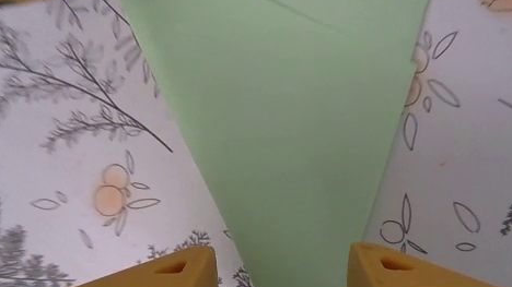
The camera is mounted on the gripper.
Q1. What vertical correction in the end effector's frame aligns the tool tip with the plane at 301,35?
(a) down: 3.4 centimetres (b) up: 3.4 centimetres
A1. (b)

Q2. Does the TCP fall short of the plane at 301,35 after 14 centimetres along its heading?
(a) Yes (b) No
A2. (b)

